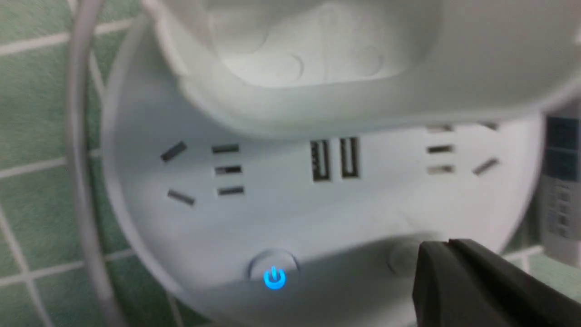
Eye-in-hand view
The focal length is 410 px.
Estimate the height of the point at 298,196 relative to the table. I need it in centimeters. Its height is 3.2 centimeters.
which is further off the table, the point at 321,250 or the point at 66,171 It's the point at 321,250.
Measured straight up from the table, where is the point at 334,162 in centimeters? Its height is 3.1 centimeters.
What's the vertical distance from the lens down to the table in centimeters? It's 14.5 centimeters up.
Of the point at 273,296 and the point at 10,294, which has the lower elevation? The point at 10,294 is lower.
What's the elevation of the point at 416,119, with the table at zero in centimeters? It's 8.5 centimeters up.
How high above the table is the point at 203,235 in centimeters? It's 3.2 centimeters up.
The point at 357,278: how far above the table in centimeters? It's 3.1 centimeters up.
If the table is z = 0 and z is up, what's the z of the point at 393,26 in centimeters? It's 2.8 centimeters up.
